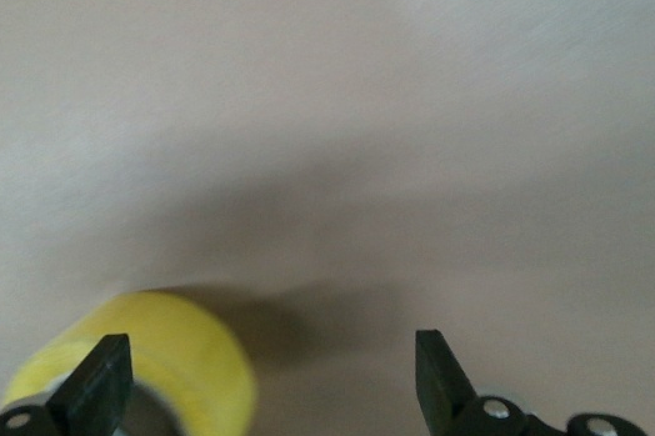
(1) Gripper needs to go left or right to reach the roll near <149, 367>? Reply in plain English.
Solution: The roll near <149, 367> lies to the gripper's left.
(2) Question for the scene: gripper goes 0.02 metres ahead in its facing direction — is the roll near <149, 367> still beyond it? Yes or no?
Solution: Yes.
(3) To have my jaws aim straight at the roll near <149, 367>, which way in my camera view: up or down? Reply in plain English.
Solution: Aiming the end effector at the roll near <149, 367> requires, in the camera image, a move down.
